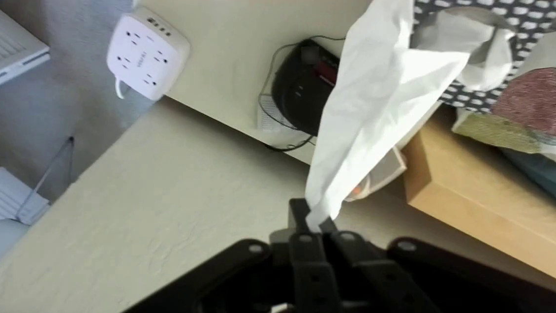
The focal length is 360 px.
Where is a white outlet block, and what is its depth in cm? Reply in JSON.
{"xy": [148, 51], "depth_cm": 53.0}
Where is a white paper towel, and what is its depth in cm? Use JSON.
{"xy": [395, 78], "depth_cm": 13.8}
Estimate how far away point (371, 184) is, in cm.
53.7
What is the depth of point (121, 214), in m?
0.500
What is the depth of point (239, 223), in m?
0.548
